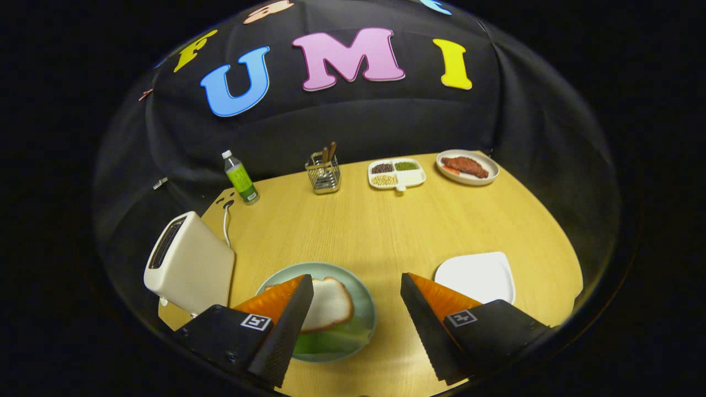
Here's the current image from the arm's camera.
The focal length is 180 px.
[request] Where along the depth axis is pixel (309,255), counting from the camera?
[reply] Approximately 13 inches
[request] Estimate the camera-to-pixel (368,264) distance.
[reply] Approximately 12 inches
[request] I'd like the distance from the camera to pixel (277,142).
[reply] Approximately 24 inches
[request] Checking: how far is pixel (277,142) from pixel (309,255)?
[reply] Approximately 21 inches
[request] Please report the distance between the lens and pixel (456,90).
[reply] Approximately 19 inches
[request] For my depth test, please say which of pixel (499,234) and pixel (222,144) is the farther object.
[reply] Pixel (222,144)
